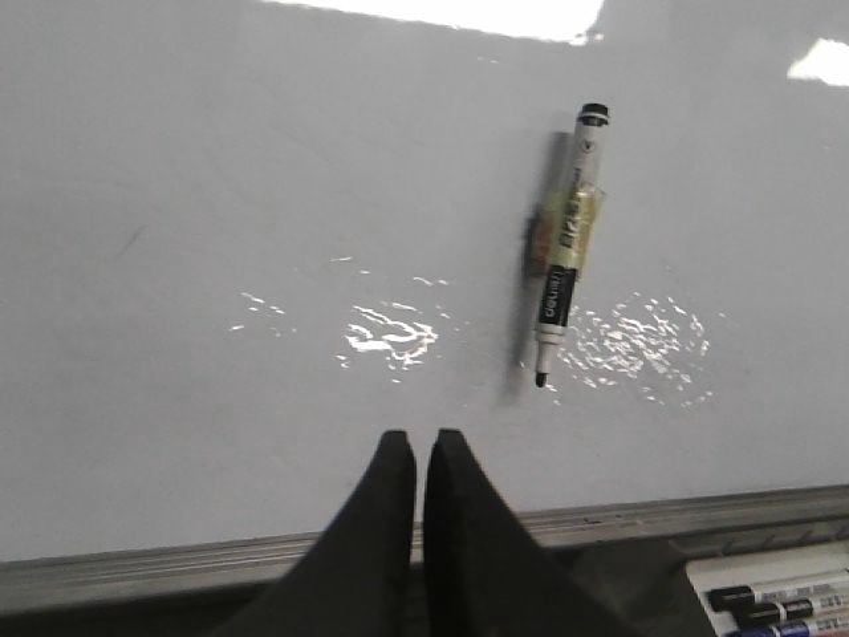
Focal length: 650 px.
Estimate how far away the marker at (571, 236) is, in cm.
30.7
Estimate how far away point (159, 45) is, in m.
0.268
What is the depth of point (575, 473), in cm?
33.9
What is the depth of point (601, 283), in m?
0.342
